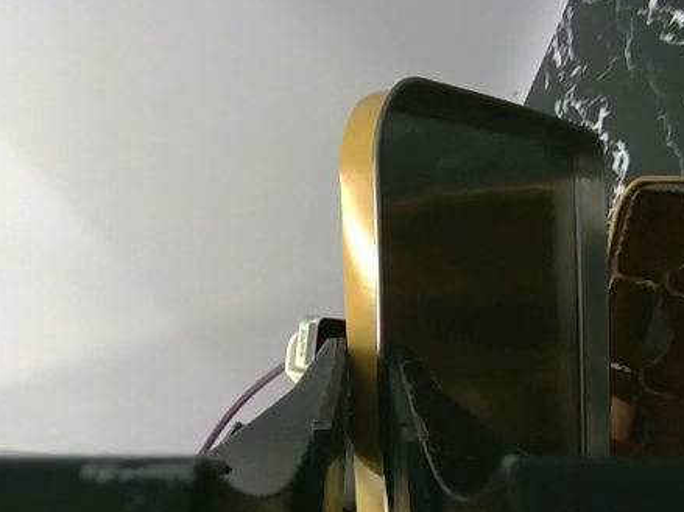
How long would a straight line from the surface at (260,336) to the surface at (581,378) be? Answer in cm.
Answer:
Roughly 71.0 cm.
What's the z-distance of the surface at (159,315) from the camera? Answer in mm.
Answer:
Roughly 847 mm.
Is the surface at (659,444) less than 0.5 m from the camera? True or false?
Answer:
True.
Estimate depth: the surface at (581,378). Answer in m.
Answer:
Roughly 0.192 m.
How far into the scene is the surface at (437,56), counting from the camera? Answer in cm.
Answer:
Roughly 60.5 cm.
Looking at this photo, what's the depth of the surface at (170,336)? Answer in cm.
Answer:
Roughly 87.6 cm.
